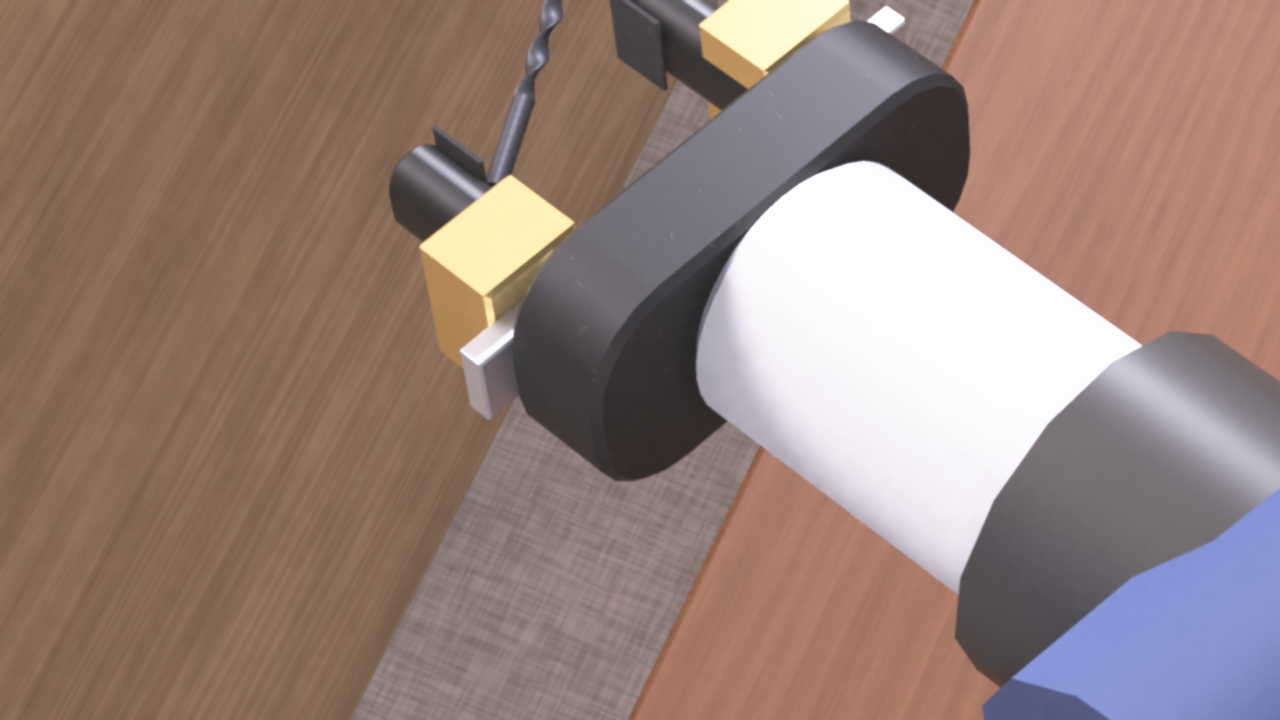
In camera coordinates, the spot at [825, 366] has a depth of 842 mm.
A straight line from the spot at [955, 506] to the spot at [913, 567] would be 260 mm long.
Of the spot at [976, 559] and the spot at [913, 567], the camera is closer to the spot at [976, 559].
